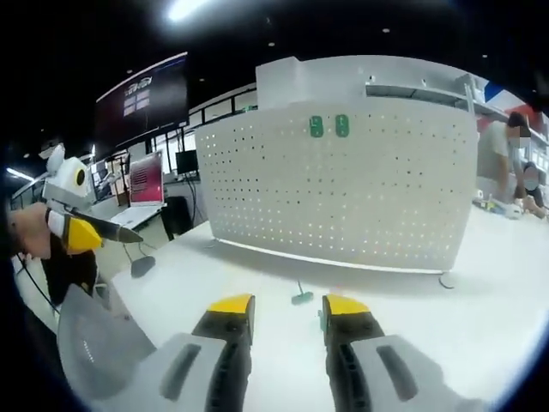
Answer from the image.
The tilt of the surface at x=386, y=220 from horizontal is 89°.
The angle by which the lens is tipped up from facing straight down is 72°.
